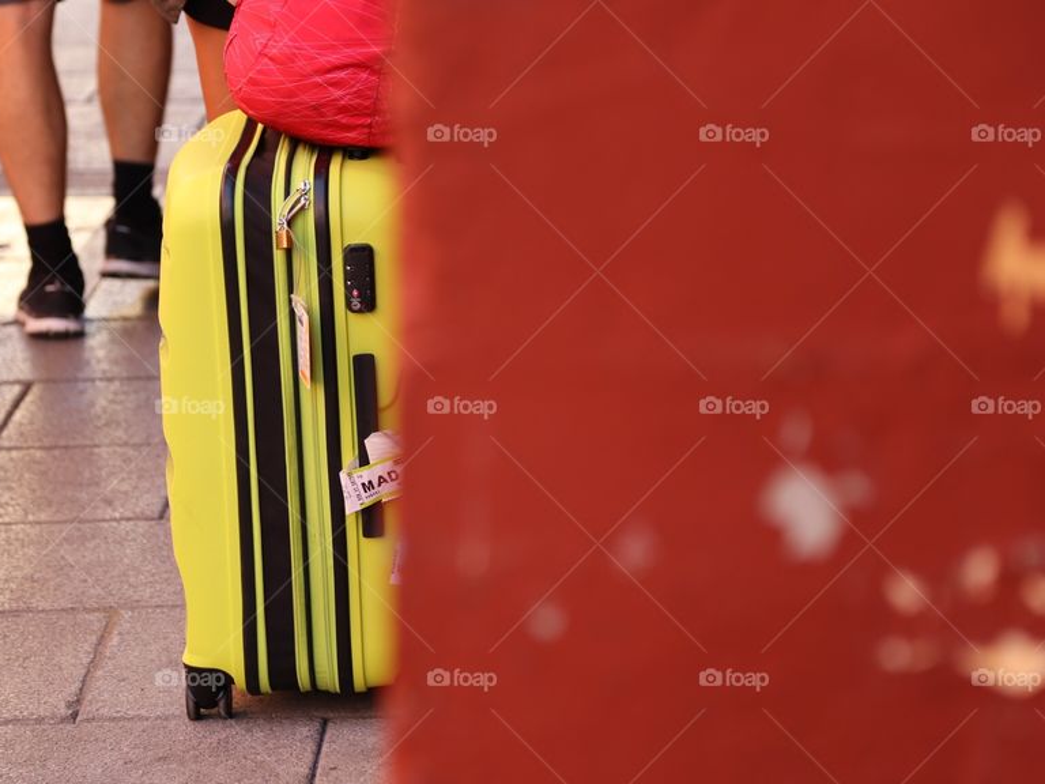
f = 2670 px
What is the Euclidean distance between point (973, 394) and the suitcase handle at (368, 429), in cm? ~137.7 centimetres
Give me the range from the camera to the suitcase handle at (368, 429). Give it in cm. ~316.2 centimetres
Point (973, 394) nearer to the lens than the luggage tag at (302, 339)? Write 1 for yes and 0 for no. 1
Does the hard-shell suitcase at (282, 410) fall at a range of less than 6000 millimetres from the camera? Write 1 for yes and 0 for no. 1
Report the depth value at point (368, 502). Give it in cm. ~317.2 centimetres
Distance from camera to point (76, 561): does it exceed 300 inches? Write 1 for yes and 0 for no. 0
